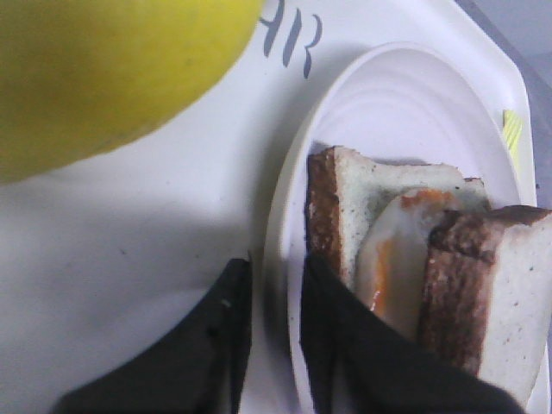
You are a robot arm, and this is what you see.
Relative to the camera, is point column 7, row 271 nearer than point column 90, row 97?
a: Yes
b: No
b: No
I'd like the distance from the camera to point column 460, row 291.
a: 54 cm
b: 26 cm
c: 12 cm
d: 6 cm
c: 12 cm
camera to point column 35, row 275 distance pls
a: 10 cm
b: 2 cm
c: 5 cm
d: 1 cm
a: 10 cm
